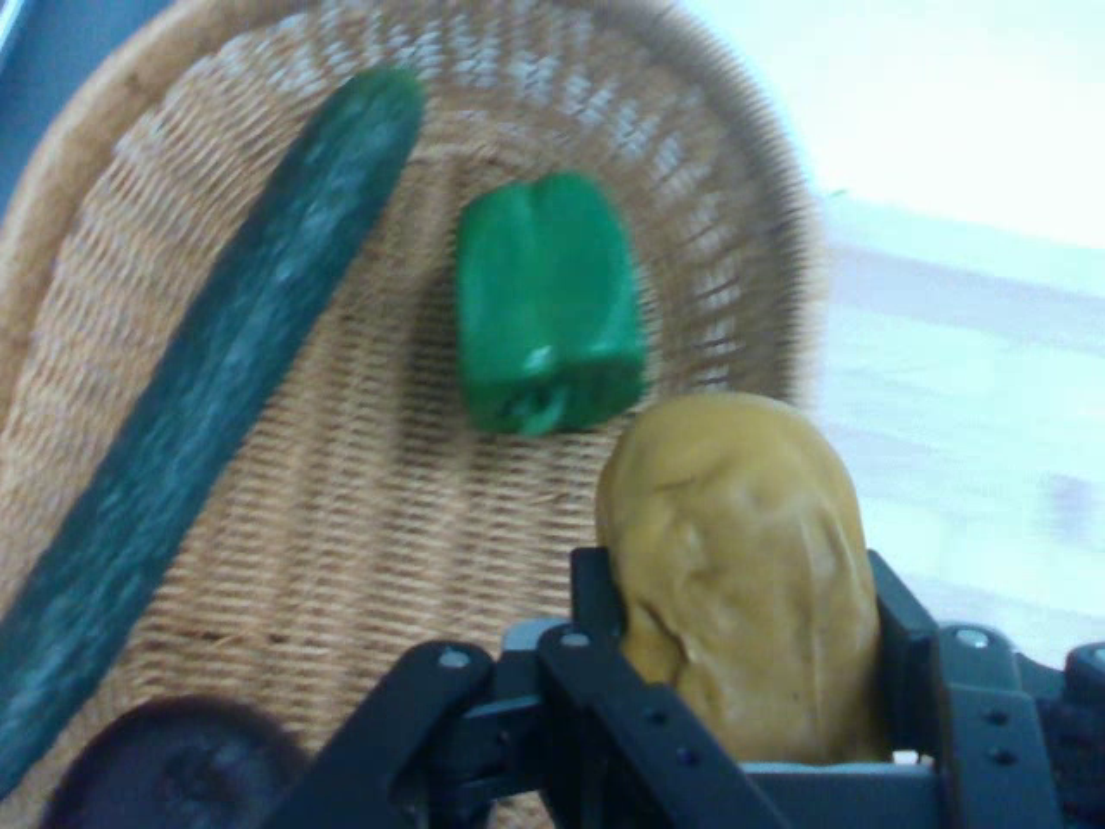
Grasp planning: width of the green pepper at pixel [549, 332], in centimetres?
5.7 centimeters

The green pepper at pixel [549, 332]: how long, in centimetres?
8.4 centimeters

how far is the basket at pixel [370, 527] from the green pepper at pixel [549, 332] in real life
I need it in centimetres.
10.6 centimeters

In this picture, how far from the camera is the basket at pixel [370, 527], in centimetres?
37.7 centimeters

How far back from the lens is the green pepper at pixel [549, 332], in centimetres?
32.7 centimeters

